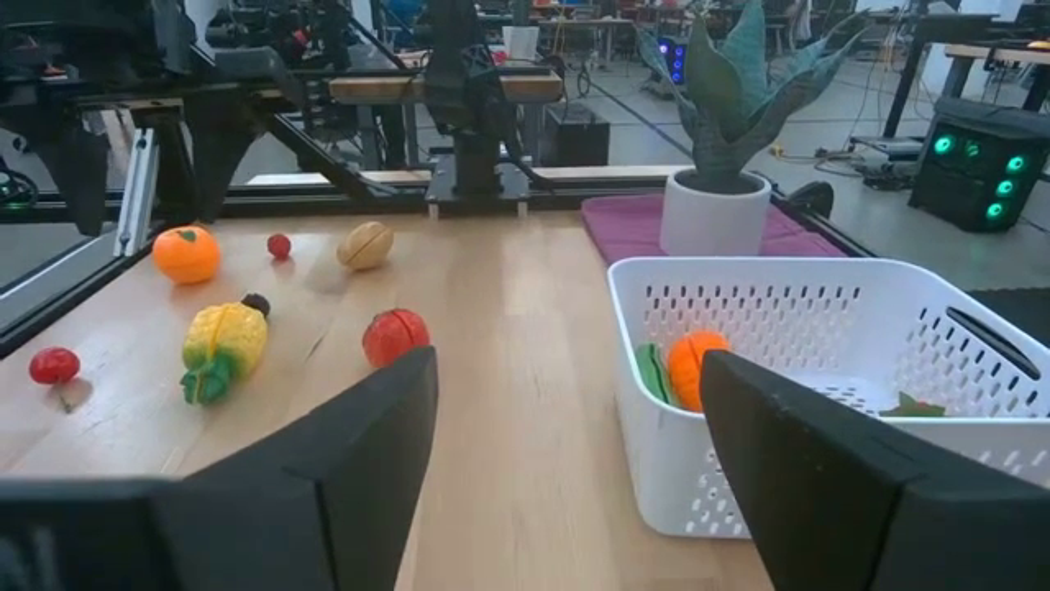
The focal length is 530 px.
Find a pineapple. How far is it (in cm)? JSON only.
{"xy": [223, 345], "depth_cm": 35.0}
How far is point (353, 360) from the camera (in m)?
0.393
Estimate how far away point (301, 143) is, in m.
0.616
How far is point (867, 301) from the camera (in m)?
0.341
